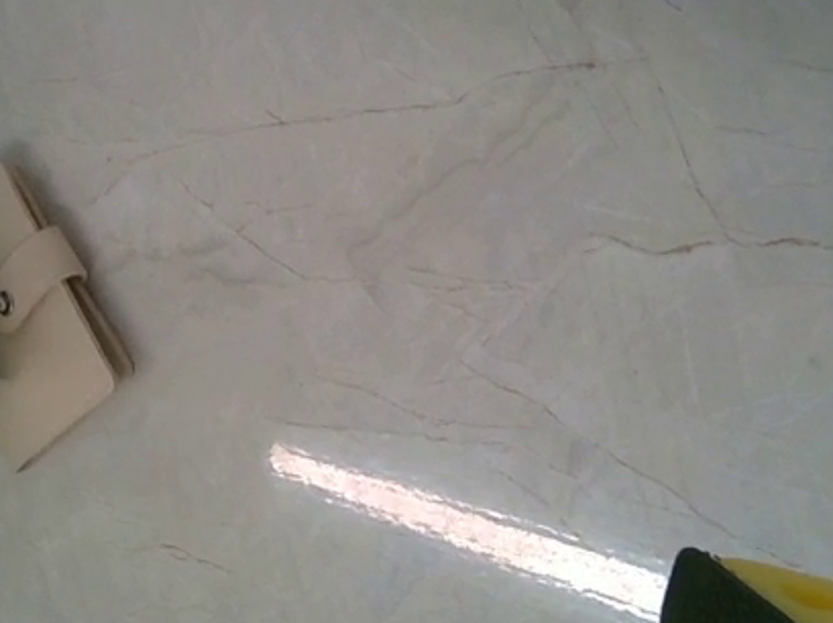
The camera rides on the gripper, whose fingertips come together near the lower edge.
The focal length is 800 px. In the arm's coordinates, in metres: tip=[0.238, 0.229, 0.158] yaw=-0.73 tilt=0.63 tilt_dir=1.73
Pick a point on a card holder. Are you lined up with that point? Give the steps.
Card holder: at (19, 312)
Where the gripper would land if it went straight down: (571, 388)
Error right in the image ≈ -0.199 m
Error up in the image ≈ 0.015 m
Image right, in the arm's axes = (cos(yaw), sin(yaw)) = (cos(-0.73), sin(-0.73)) = (0.745, -0.667)
Image up, in the arm's axes = (-sin(yaw), cos(yaw)) = (0.667, 0.745)
Move = error right × image right + error up × image up = -0.199 × (0.745, -0.667) + 0.015 × (0.667, 0.745) = (-0.138, 0.144) m
Goal = tip + move = (0.238, 0.229) + (-0.138, 0.144) = (0.100, 0.373) m
Distance to move = √((-0.138)² + 0.144²) = 0.199 m
Lined up (within 0.02 m)? 0.199 ≥ 0.02, so no
